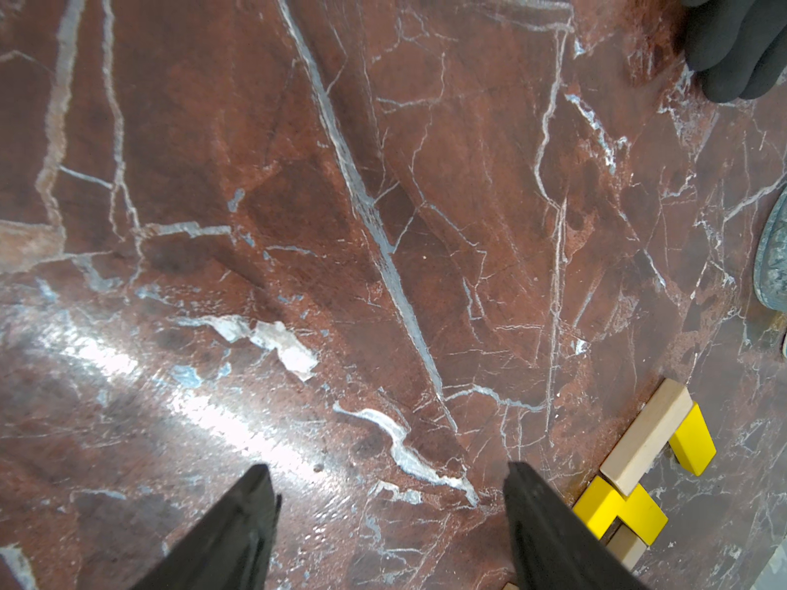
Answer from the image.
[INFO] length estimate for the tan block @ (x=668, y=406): 9.1 cm
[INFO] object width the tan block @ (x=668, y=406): 3.0 cm
